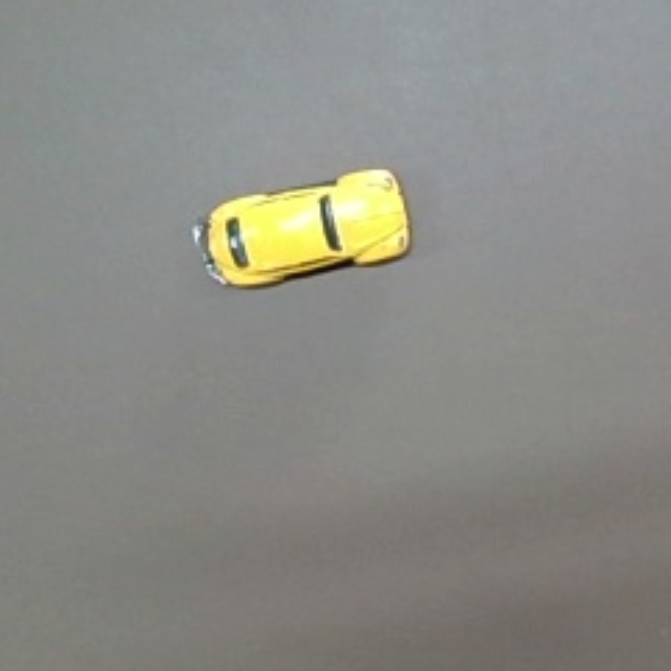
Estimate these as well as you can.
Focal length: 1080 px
In real life, the yellow beetle car near <260, 238> is about eleven centimetres long.
The width across the yellow beetle car near <260, 238> works out to four centimetres.
The estimated depth of the yellow beetle car near <260, 238> from the camera is fifty-five centimetres.
